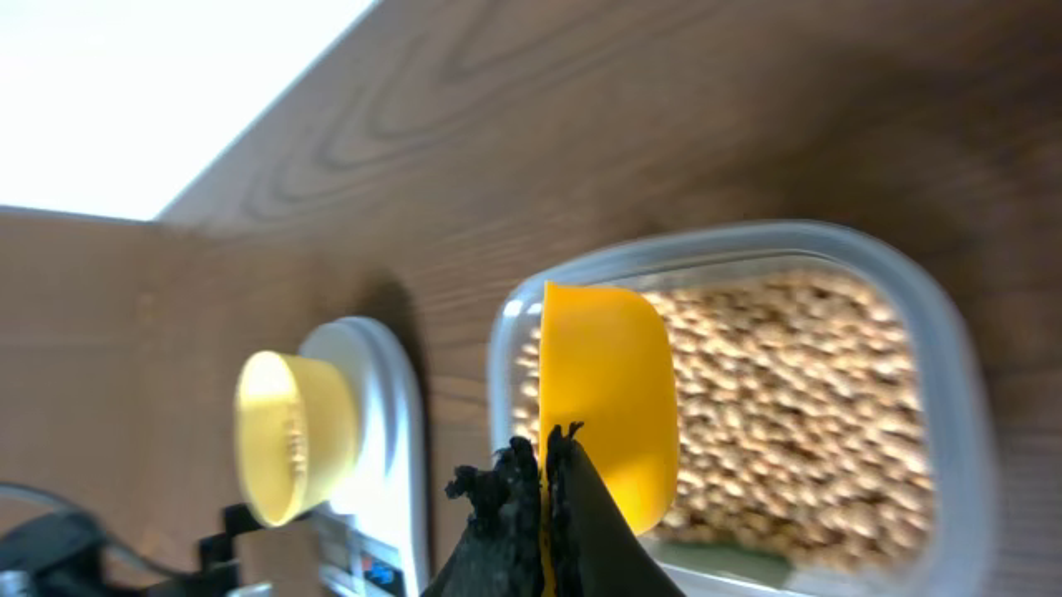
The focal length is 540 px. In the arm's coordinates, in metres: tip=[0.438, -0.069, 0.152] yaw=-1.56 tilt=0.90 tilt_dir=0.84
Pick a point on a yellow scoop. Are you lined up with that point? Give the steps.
Yellow scoop: at (606, 378)
Spot straight below the gripper: (609, 472)
Offset right in the image ~ 0.001 m
Offset up in the image ~ 0.020 m
Image right, in the arm's axes = (cos(yaw), sin(yaw)) = (cos(-1.56), sin(-1.56)) = (0.011, -1.000)
Image up, in the arm's axes = (-sin(yaw), cos(yaw)) = (1.000, 0.011)
Move = offset right * image right + offset up * image up = 0.001 * (0.011, -1.000) + 0.020 * (1.000, 0.011) = (0.020, -0.001) m
Goal = tip + move = (0.438, -0.069) + (0.020, -0.001) = (0.458, -0.070) m
Length of the move = sqrt(0.020**2 + (-0.001)**2) = 0.02002 m
Lined up (within 0.02 m)? 0.02002 >= 0.02, so no
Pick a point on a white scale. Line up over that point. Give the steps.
White scale: at (374, 514)
Spot straight below the gripper: (609, 472)
Offset right in the image ~ -0.293 m
Offset up in the image ~ -0.086 m
Image right, in the arm's axes = (cos(yaw), sin(yaw)) = (cos(-1.56), sin(-1.56)) = (0.011, -1.000)
Image up, in the arm's axes = (-sin(yaw), cos(yaw)) = (1.000, 0.011)
Move = offset right * image right + offset up * image up = -0.293 * (0.011, -1.000) + (-0.086) * (1.000, 0.011) = (-0.089, 0.292) m
Goal = tip + move = (0.438, -0.069) + (-0.089, 0.292) = (0.349, 0.223) m
Length of the move = sqrt((-0.089)**2 + 0.292**2) = 0.305 m
Lined up already (within 0.02 m)? 0.305 >= 0.02, so no
